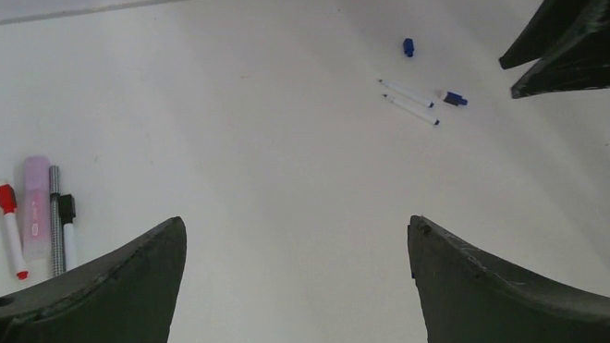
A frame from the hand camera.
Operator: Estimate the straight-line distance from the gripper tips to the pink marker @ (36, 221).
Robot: About 14 inches.
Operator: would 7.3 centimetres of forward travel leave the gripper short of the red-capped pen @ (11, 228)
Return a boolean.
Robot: True
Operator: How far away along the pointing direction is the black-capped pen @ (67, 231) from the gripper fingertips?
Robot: About 5 inches.
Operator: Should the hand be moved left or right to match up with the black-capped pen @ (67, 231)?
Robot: Left.
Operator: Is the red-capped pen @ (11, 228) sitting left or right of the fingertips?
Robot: Left.
